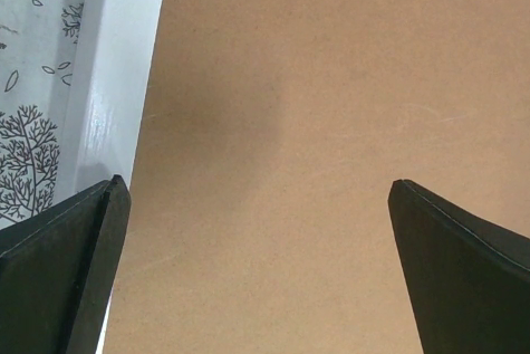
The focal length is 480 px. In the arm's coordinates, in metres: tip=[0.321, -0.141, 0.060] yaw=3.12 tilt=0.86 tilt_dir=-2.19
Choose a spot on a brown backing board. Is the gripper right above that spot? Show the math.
Brown backing board: pixel (410, 25)
Spot straight below the gripper: (202, 158)
Error right in the image: about 0.106 m
Error up in the image: about 0.050 m
Image right, in the arm's axes = (cos(yaw), sin(yaw)) = (cos(3.12), sin(3.12)) = (-1.000, 0.022)
Image up, in the arm's axes = (-sin(yaw), cos(yaw)) = (-0.022, -1.000)
Move = error right * image right + error up * image up = 0.106 * (-1.000, 0.022) + 0.050 * (-0.022, -1.000) = (-0.107, -0.048) m
Target = tip + move = (0.321, -0.141) + (-0.107, -0.048) = (0.214, -0.189) m
Distance to move = sqrt((-0.107)^2 + (-0.048)^2) = 0.117 m
Lined up (within 0.02 m)? 0.117 >= 0.02, so no
